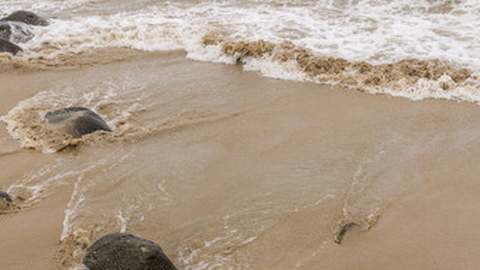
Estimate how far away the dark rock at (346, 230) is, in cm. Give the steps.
Endpoints: (335, 242), (358, 223)
Real span ≈ 25.3 cm
Span in pixels = √((358 − 335)² + (242 − 223)²) = 30 px
Focal length ≈ 460 px
Distance from the camera = focal length × real span / span in pixels = 460 × 25.3 / 30 = 387.9 cm
